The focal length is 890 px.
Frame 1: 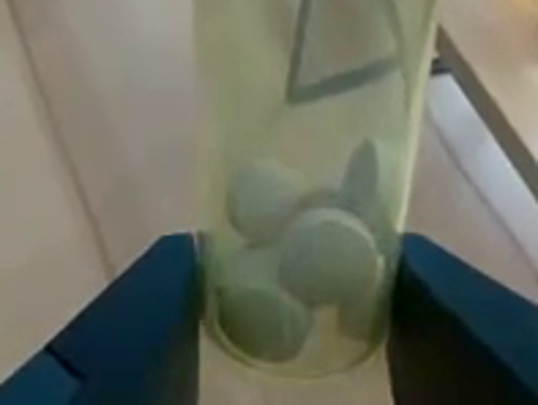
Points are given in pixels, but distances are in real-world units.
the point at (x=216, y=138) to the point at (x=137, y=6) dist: 47 cm.
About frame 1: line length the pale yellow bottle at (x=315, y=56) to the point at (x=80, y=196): 39 cm.
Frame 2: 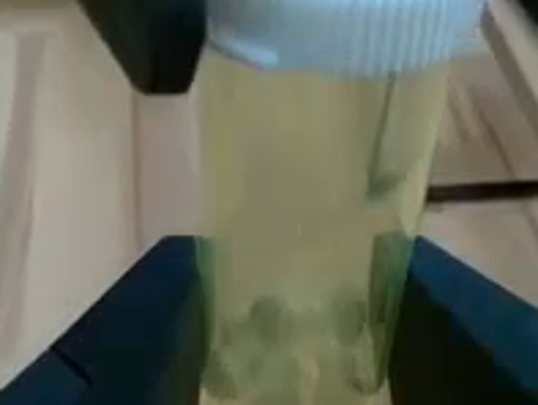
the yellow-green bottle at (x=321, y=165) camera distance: 7 cm.
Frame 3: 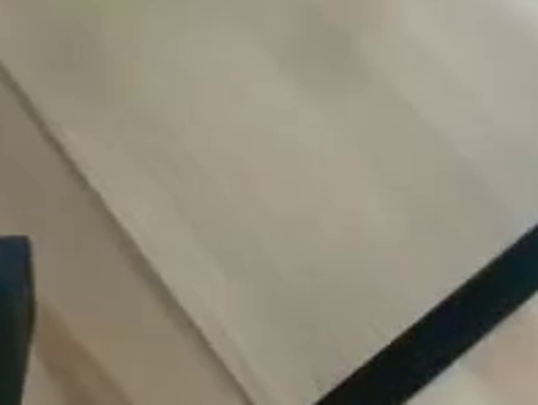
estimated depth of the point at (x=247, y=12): 28 cm.
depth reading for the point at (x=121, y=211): 25 cm.
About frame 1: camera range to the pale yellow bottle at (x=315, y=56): 8 cm.
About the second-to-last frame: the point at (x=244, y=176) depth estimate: 8 cm.
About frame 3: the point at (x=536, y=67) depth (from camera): 28 cm.
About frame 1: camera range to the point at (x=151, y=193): 46 cm.
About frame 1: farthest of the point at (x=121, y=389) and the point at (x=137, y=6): The point at (x=137, y=6).
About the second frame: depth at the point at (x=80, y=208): 46 cm.
